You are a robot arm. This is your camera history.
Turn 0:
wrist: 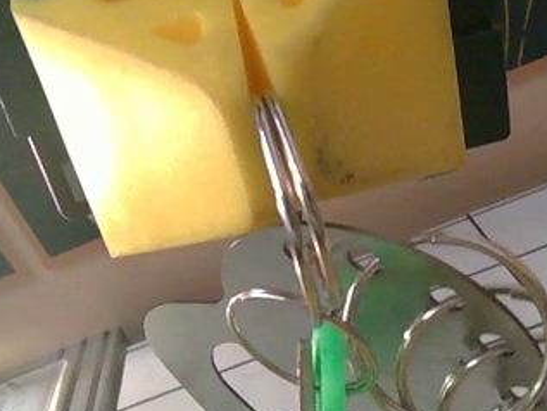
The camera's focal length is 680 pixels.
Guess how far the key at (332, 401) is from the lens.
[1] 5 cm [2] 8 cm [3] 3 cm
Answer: [2] 8 cm
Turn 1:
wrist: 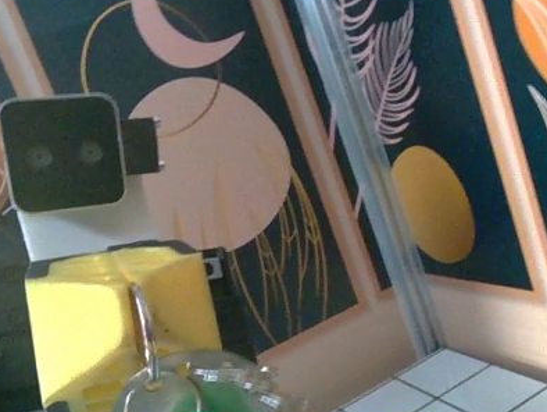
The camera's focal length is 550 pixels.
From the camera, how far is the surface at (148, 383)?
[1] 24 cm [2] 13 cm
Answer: [2] 13 cm
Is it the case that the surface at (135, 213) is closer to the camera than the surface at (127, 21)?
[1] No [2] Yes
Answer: [2] Yes
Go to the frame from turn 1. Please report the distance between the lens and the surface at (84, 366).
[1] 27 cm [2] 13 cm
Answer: [2] 13 cm
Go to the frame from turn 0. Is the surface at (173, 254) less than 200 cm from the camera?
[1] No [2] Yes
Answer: [2] Yes
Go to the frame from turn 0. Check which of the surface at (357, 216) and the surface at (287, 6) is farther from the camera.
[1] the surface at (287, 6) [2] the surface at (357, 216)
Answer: [2] the surface at (357, 216)
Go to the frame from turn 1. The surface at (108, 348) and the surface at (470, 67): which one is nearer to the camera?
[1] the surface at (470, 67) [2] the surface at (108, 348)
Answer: [2] the surface at (108, 348)
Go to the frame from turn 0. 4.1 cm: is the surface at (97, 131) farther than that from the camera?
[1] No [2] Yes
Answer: [2] Yes
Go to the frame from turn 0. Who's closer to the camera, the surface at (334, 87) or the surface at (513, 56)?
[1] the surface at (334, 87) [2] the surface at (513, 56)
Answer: [1] the surface at (334, 87)
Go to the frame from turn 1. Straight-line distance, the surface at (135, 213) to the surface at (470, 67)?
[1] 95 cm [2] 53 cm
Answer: [2] 53 cm
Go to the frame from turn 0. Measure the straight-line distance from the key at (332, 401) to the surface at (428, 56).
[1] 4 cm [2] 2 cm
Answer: [1] 4 cm
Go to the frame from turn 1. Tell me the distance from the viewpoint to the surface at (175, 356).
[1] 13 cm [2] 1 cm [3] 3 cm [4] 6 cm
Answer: [1] 13 cm
